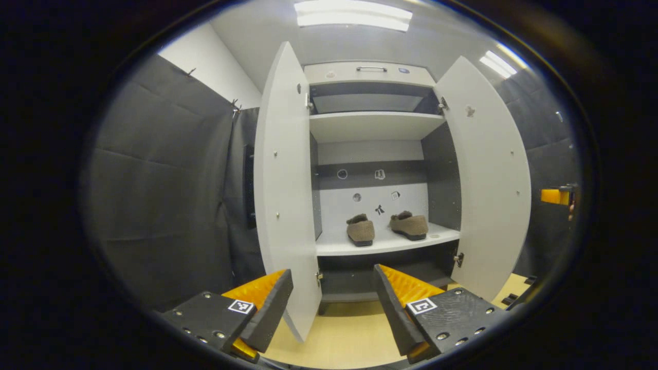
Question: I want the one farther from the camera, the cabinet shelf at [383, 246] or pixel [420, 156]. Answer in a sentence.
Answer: Of the cabinet shelf at [383, 246] and pixel [420, 156], the camera is farther from pixel [420, 156].

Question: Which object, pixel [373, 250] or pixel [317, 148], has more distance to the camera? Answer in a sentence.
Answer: As for pixel [373, 250] and pixel [317, 148], the farther away is pixel [317, 148].

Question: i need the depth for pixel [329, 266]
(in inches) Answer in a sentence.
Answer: The estimated depth of pixel [329, 266] from the camera is 24.3 in.

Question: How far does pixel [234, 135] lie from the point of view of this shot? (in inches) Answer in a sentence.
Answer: The distance from the camera to pixel [234, 135] is 43.4 in.

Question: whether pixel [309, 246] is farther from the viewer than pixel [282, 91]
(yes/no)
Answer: Yes.

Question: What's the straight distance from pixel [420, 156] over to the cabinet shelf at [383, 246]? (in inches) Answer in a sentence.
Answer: The real-world distance between pixel [420, 156] and the cabinet shelf at [383, 246] is approximately 21.7 in.

